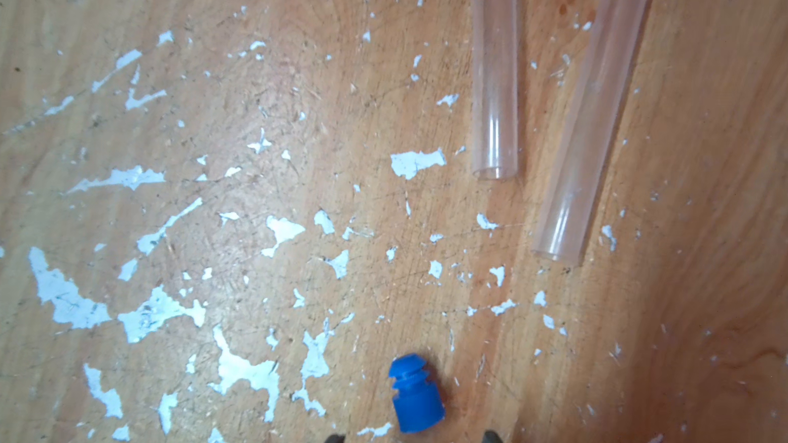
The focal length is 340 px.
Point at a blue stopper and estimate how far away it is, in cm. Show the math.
Position in the image: (418, 403)
Endpoints: (392, 399), (437, 386)
Span in the image = √((437 - 392)² + (399 - 386)²) = 47 px
Real span ≈ 1.5 cm
Distance = focal length × real span / span in the image = 340 × 1.5 / 47 = 10.9 cm
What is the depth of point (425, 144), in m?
0.127
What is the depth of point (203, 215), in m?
0.128
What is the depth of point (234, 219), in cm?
12.8
